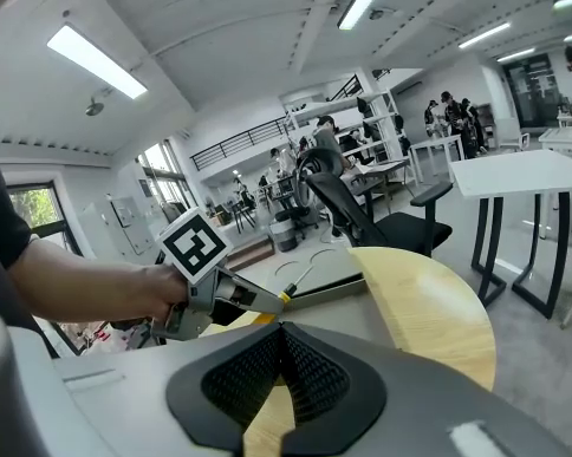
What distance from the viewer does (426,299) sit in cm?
27.2

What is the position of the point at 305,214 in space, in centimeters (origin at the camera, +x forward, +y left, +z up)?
(305.4, -33.6, 24.6)

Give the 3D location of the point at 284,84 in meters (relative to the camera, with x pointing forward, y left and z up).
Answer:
(2.848, 0.036, 2.699)

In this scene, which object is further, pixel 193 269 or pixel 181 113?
pixel 181 113

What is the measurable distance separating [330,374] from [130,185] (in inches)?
165.17

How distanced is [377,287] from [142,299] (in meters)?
0.427

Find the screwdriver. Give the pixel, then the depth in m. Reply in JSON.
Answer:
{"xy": [288, 288], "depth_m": 0.278}

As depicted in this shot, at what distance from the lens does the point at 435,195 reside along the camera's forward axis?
63.9 centimetres

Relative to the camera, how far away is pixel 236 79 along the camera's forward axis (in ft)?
7.897

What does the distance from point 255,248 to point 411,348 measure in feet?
9.696

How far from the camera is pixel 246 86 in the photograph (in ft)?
8.762

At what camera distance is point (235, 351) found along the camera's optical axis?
6.6 centimetres

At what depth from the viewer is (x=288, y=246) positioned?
8.766 ft

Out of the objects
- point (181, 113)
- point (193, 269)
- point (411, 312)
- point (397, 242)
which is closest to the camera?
point (193, 269)

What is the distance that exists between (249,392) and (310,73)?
13.219ft

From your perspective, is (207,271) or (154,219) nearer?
(207,271)

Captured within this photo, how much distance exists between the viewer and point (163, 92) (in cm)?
187.1

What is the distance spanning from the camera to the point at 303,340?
78mm
